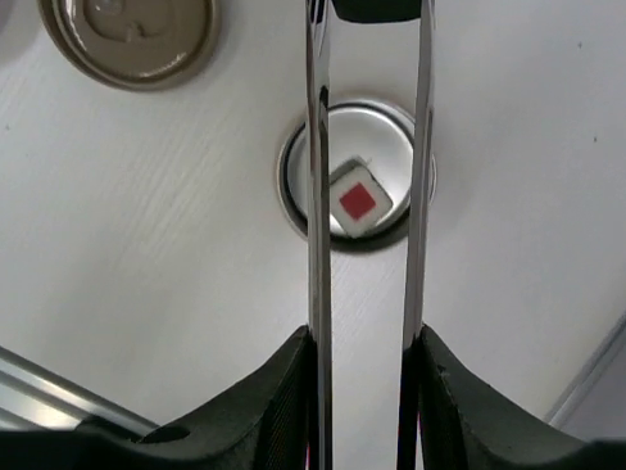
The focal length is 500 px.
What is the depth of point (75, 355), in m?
0.400
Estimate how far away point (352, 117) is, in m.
0.382
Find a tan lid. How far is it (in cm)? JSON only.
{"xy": [134, 17], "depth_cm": 34.4}
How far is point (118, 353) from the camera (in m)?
0.404
